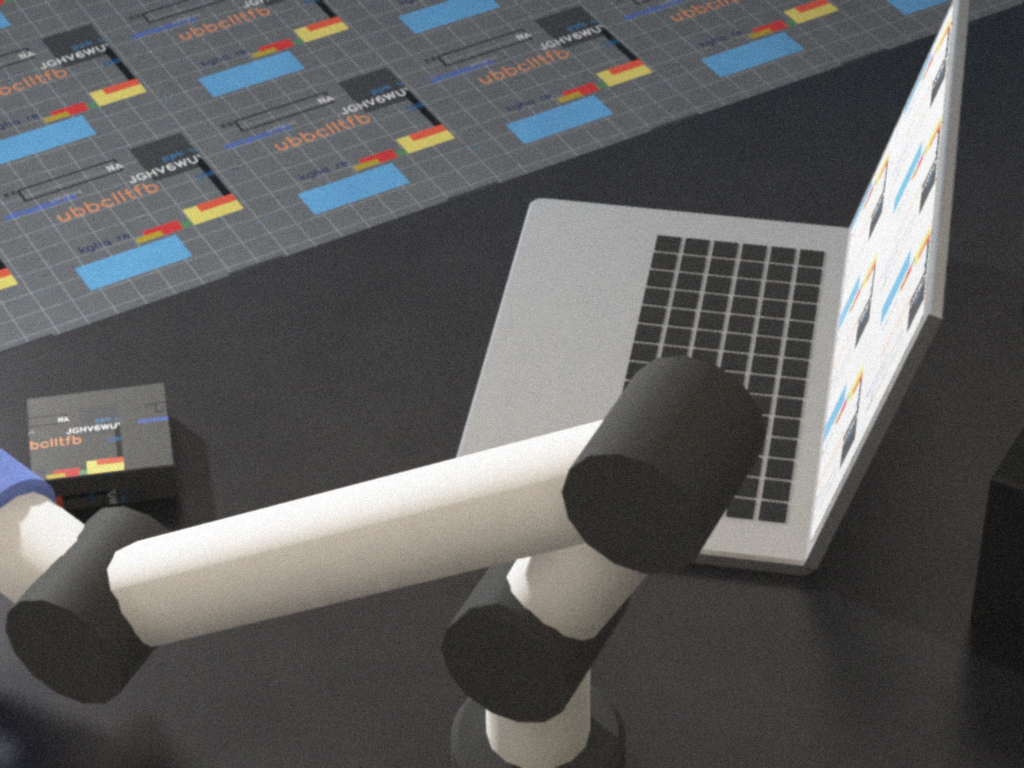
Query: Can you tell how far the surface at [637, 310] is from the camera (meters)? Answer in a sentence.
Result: The distance between the lens and the surface at [637, 310] is 1.70 metres.
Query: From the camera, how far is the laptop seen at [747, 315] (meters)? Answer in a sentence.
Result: The distance between the lens and the laptop seen at [747, 315] is 1.70 metres.
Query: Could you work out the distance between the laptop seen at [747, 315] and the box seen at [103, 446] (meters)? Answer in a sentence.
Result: As the crow flies, the laptop seen at [747, 315] to the box seen at [103, 446] is 0.42 metres.
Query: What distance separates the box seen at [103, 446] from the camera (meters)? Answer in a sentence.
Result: The box seen at [103, 446] sits 1.59 metres from the camera.
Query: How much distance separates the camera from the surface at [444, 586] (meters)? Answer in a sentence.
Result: The distance from the camera to the surface at [444, 586] comes out to 1.53 metres.
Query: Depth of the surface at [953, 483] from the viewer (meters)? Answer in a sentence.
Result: The surface at [953, 483] has a depth from the camera of 1.59 metres.
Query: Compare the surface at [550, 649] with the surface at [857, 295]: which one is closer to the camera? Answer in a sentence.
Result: From the camera's viewpoint, the closer of the surface at [550, 649] and the surface at [857, 295] is the surface at [550, 649].
